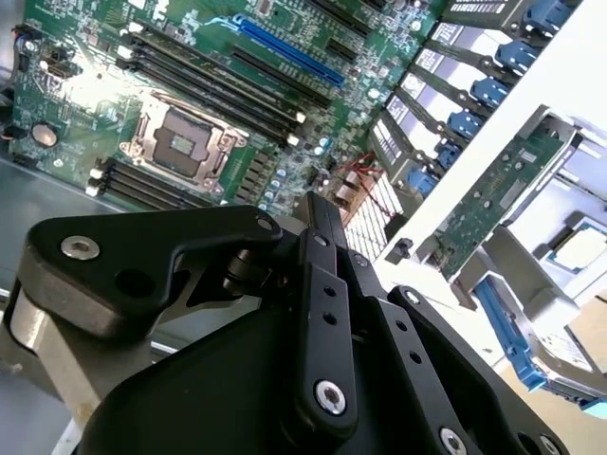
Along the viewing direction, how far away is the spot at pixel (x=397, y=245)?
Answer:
Approximately 21.9 cm.
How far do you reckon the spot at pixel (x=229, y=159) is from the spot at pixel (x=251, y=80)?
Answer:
Approximately 7.5 cm.
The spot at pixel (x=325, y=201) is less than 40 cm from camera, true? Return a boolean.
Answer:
True
